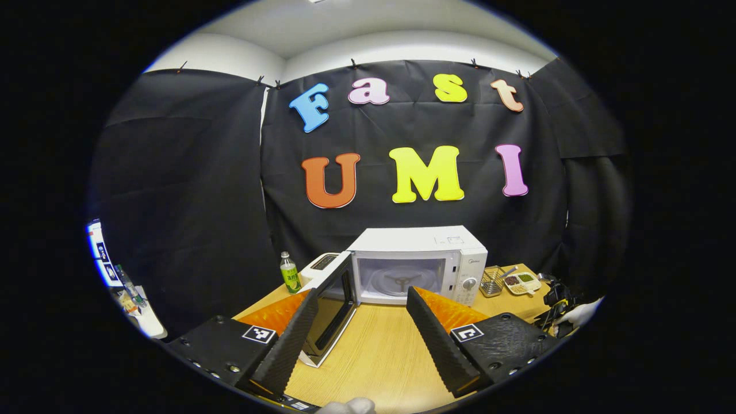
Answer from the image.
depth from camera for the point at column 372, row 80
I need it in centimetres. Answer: 79.1 cm
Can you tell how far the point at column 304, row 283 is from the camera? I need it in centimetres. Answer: 52.6 cm
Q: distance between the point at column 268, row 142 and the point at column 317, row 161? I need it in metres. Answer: 0.346 m
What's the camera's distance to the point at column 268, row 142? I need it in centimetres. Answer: 87.5 cm
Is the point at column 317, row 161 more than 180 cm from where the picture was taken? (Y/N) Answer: N
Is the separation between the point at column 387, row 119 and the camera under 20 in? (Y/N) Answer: N
